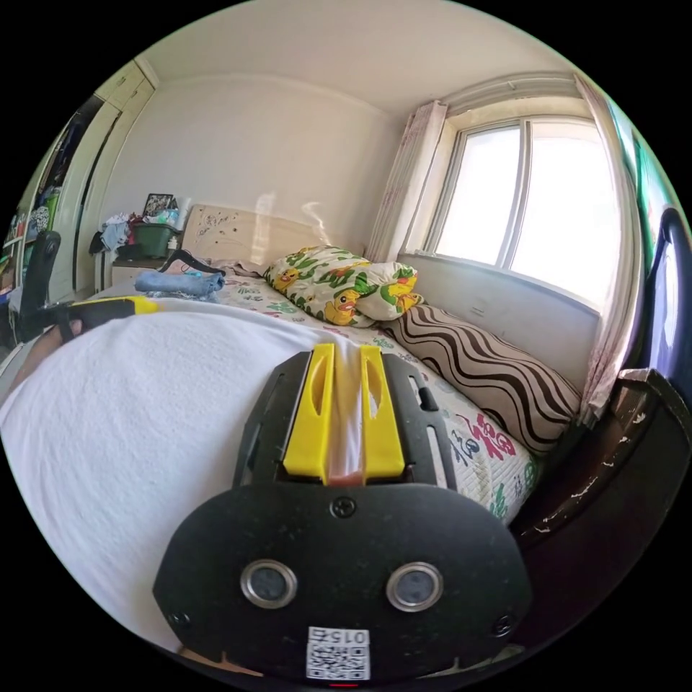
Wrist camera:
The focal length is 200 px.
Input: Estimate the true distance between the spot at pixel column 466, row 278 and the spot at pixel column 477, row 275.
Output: 79mm
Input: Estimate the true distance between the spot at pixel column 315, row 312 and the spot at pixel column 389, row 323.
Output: 432mm
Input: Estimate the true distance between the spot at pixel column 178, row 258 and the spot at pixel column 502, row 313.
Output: 2397mm
